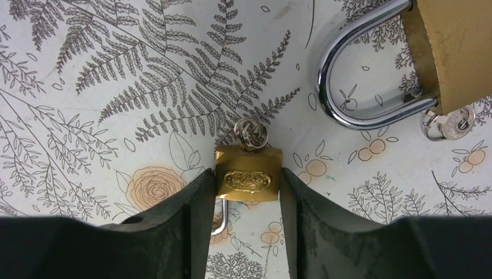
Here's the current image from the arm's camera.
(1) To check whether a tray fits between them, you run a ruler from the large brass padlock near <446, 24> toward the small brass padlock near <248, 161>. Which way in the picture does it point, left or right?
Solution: left
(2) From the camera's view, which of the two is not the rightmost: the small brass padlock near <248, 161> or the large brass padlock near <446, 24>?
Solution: the small brass padlock
